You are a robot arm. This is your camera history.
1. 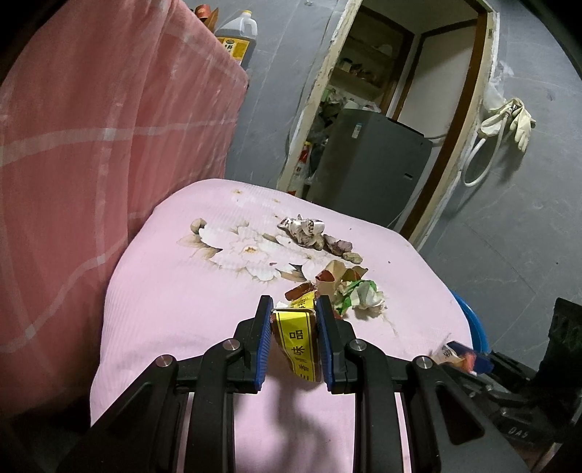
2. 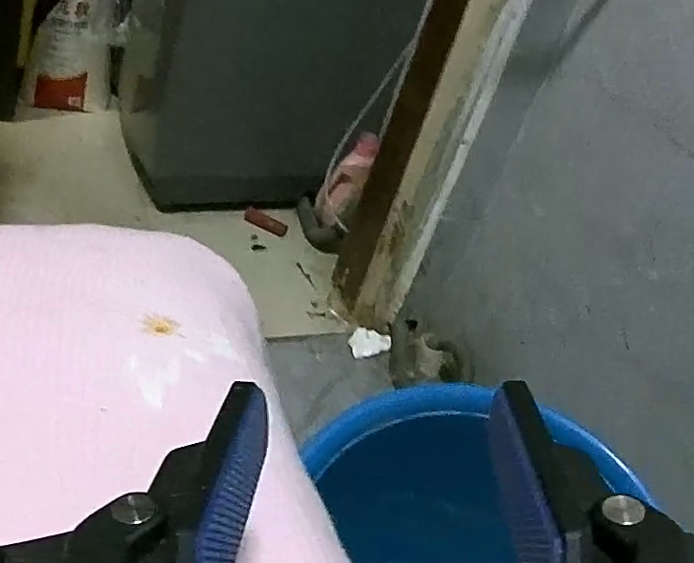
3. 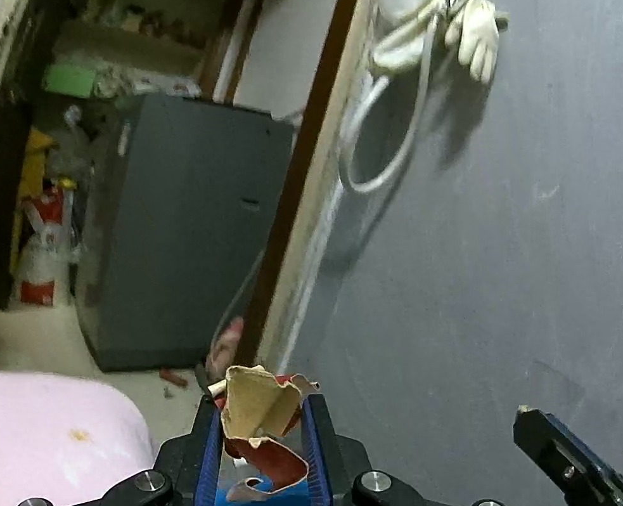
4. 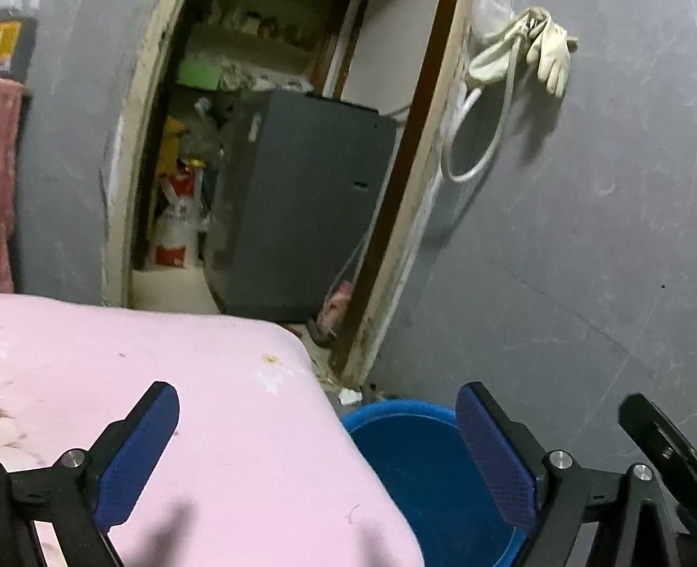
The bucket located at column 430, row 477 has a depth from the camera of 456 mm.
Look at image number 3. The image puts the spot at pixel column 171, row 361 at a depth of 1177 mm.
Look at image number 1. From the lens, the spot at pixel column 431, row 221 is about 939 mm away.
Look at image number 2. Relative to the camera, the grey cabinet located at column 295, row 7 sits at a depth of 995 mm.
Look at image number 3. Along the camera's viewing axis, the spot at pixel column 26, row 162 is 1171 mm out.
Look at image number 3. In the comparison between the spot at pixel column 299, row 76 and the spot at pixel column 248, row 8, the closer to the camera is the spot at pixel column 299, row 76.
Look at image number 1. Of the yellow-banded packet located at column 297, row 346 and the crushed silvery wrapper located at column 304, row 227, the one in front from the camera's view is the yellow-banded packet.
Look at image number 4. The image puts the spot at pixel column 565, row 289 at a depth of 639 mm.
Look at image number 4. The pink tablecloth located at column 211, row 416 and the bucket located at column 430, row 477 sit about 385 mm from each other.
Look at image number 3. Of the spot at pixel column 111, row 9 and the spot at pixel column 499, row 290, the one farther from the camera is the spot at pixel column 111, row 9.
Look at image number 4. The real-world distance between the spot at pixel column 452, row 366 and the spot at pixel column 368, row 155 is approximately 774 mm.
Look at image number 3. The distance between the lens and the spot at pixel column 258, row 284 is 968 mm.
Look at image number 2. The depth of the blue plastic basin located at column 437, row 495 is 448 mm.
